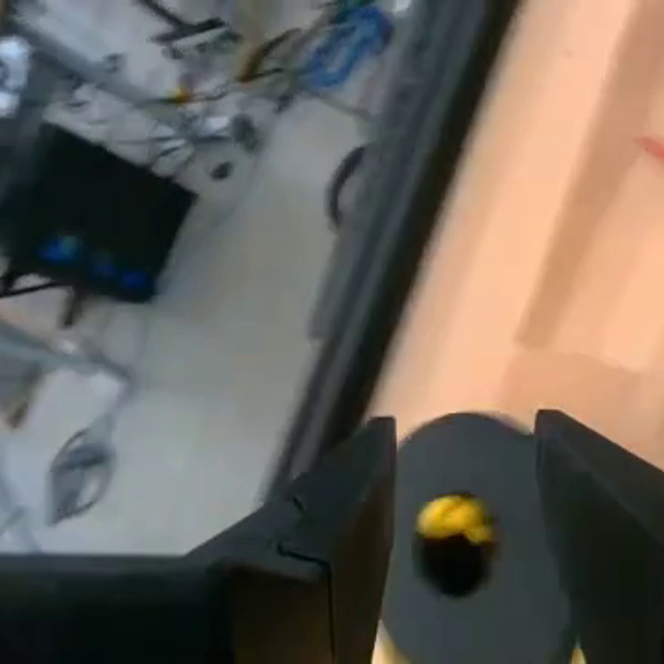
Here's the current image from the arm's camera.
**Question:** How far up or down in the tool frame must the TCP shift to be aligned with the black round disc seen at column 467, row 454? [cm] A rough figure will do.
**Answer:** 3 centimeters down.

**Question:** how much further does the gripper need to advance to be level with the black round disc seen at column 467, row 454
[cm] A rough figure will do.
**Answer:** 4 centimeters.

